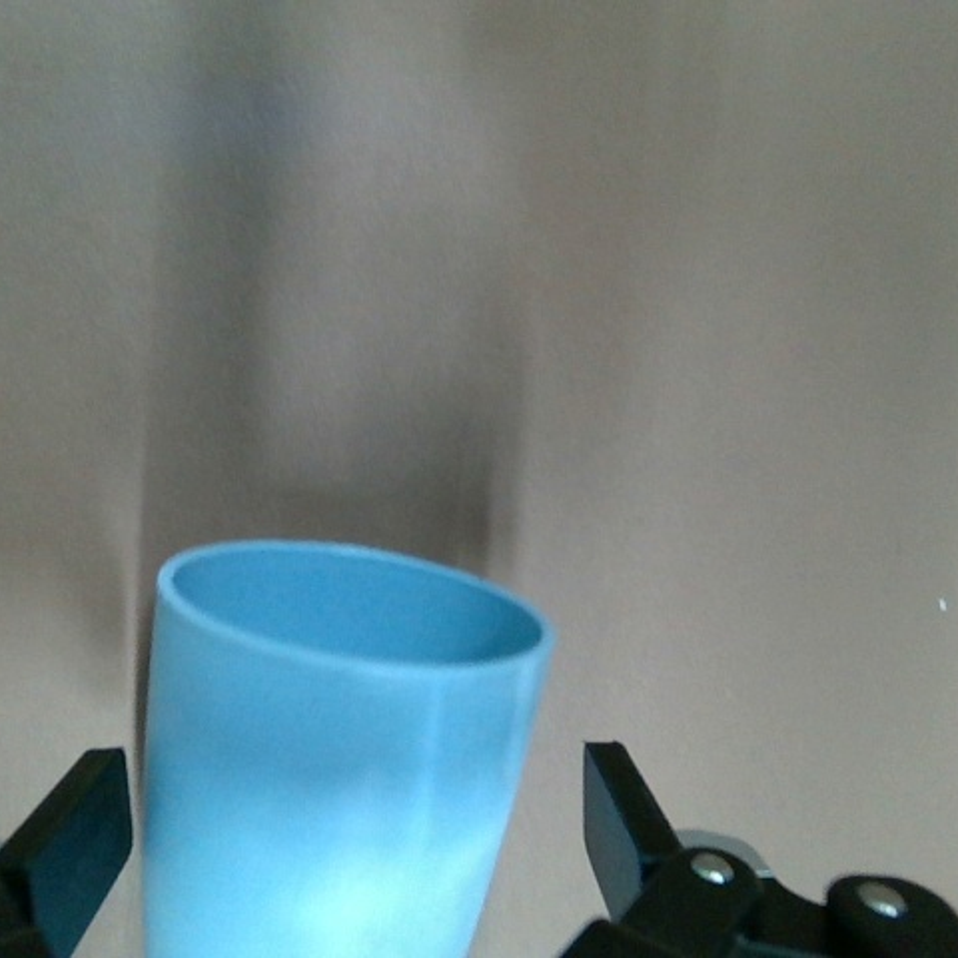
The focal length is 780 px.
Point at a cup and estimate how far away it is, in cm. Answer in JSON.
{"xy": [346, 689], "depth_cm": 12.1}
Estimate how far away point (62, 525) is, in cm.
17.2
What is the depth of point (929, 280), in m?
0.22
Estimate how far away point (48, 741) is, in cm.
17.4
